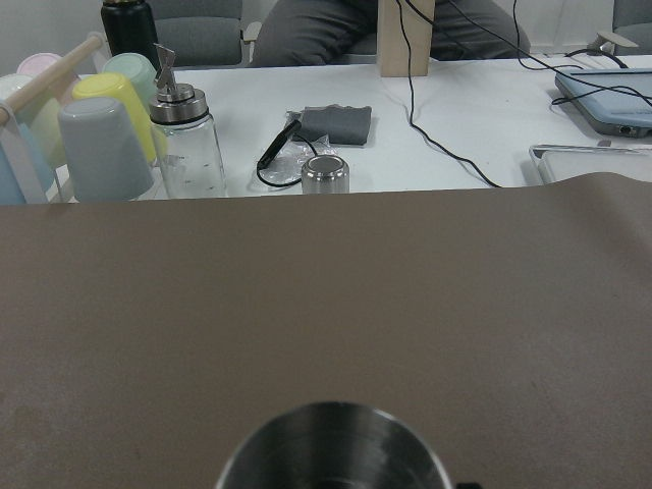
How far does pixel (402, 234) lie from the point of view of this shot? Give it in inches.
14.1 inches.
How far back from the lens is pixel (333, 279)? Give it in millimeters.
320 millimeters.
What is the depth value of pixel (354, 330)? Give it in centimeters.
28.3 centimeters.
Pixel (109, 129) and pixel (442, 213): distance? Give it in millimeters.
297 millimeters.
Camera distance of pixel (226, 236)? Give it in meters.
0.360 meters.
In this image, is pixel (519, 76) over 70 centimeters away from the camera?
Yes.
